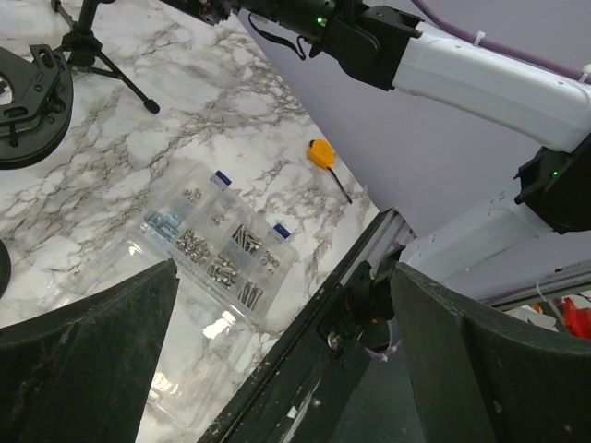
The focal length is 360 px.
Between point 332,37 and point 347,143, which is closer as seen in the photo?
point 332,37

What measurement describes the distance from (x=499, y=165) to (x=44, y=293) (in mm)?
739

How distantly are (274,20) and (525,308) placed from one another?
0.831 metres

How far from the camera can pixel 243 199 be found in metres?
0.579

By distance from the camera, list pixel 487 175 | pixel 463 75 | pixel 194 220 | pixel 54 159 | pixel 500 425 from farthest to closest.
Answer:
1. pixel 487 175
2. pixel 194 220
3. pixel 54 159
4. pixel 463 75
5. pixel 500 425

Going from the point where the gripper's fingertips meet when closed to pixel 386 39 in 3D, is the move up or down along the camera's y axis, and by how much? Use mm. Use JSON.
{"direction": "up", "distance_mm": 192}

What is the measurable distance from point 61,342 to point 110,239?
1.271ft

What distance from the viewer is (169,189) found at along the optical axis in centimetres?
50.0

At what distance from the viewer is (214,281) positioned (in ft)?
1.579

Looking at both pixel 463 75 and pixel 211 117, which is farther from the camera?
pixel 211 117

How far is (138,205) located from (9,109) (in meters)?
0.271

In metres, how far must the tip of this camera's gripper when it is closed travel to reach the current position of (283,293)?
0.415

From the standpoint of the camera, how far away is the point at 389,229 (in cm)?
80.8

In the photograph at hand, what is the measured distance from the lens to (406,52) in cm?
33.5

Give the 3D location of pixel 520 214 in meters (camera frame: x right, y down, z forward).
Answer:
(0.241, -0.012, 0.389)

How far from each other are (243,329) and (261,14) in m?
0.377

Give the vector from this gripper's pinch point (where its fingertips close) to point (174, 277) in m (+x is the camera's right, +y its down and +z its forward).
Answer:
(-0.046, 0.003, 0.003)

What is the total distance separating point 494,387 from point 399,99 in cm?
72.3

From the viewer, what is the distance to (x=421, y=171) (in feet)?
2.512

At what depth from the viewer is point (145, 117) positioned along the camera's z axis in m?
0.524

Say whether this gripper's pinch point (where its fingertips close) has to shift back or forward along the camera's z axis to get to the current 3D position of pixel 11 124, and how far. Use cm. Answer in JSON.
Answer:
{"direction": "forward", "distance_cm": 5.4}

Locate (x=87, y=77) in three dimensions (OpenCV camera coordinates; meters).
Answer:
(-0.288, -0.202, 0.489)

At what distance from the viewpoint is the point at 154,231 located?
46.1 centimetres

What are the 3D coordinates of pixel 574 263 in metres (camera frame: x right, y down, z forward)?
(0.541, 0.073, 0.698)

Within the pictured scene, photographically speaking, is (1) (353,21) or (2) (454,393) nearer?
(2) (454,393)

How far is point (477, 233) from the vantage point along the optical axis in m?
0.428

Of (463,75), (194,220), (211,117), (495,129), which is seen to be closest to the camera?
(463,75)
